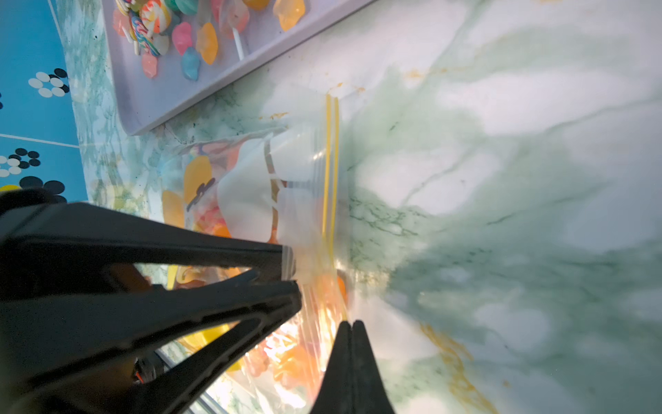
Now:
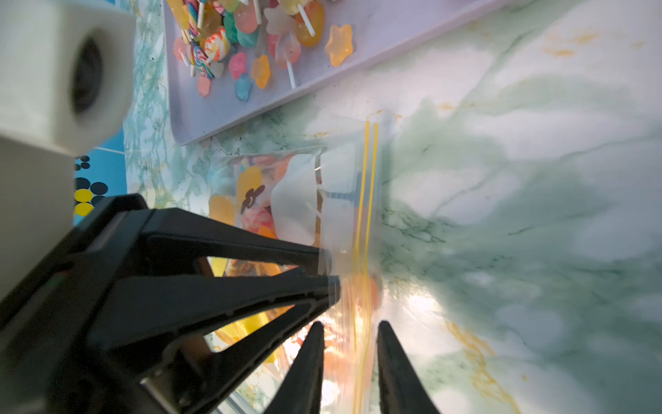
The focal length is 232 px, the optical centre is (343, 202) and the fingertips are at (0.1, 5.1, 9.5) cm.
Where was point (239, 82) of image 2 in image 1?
[185, 58]
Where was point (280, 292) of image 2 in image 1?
[208, 309]
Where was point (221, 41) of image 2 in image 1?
[160, 9]
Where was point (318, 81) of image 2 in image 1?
[267, 50]
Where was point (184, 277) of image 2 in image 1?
[72, 297]
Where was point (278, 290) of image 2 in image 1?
[204, 307]
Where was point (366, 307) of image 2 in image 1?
[334, 309]
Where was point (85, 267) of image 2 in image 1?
out of view
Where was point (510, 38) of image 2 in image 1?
out of view
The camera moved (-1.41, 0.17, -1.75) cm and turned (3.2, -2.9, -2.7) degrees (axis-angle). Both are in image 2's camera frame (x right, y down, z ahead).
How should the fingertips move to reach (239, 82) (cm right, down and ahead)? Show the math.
In image 1: (185, 58)
Lens distortion: small
With the camera's turn undone = (185, 58) rotated by (-3.2, 2.9, 2.7) degrees = (212, 73)
Disparity in x = 212 - 239 = -27 px
Pixels from centre = 212 - 343 = -131 px
Depth = (focal length * move right - pixels from centre * move ahead) / disparity = (232 * (-1.41) - (-131) * (-1.75)) / (-27) = (-327.12 - 229.25) / (-27) = -556.37 / (-27) = 20.6 cm
Right of the camera ≈ -9.3 cm
Down from the camera ≈ -10.0 cm
From the fingertips = (right, down, depth) - fingertips = (-9.3, -10.0, 20.6) - (0.1, 5.1, 9.5) = (-9.4, -15.1, 11.1) cm
Between the fingers? no
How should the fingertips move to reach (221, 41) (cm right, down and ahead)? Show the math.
In image 1: (160, 9)
Lens distortion: small, but non-square pixels can throw off triangulation
Estimated depth ≈ 20.2 cm
Right of the camera ≈ -10.7 cm
Down from the camera ≈ -13.2 cm
From the fingertips = (right, down, depth) - fingertips = (-10.7, -13.2, 20.2) - (0.1, 5.1, 9.5) = (-10.8, -18.3, 10.7) cm
Between the fingers? no
